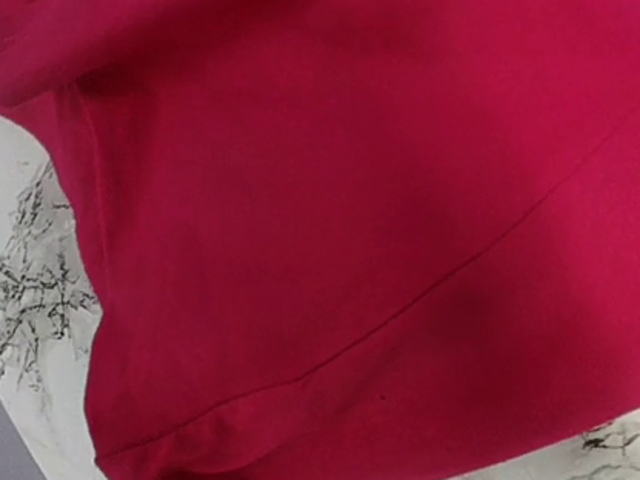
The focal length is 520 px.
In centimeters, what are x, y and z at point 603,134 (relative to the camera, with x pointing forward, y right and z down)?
(10.4, 6.3, -2.5)

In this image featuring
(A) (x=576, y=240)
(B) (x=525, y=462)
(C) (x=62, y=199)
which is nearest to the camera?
(A) (x=576, y=240)

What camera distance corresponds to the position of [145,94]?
0.143 metres

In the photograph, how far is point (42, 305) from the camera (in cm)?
20.1

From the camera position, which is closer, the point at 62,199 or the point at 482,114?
the point at 482,114

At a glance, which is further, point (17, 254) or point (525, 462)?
point (17, 254)

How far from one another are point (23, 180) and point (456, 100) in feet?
0.569

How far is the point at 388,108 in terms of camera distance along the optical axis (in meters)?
0.121

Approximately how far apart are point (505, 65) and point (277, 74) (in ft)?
0.186

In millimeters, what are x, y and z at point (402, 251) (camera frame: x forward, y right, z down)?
(121, 19, 3)

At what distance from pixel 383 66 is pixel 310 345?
0.070m

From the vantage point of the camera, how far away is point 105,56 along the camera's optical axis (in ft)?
0.441

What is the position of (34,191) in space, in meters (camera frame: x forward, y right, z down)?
(0.191, -0.117, -0.022)

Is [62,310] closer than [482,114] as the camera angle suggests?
No

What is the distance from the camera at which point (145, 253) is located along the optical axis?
5.58 inches

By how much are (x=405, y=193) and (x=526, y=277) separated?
0.034 metres

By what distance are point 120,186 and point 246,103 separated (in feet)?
0.145

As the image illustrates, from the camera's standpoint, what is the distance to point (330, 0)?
12.1 centimetres

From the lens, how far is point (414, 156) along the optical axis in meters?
0.119

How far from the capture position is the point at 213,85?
13.7 cm

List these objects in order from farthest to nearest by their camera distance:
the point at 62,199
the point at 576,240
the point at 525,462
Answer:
the point at 62,199, the point at 525,462, the point at 576,240

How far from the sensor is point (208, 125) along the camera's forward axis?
139mm

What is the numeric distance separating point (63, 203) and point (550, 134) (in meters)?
0.169
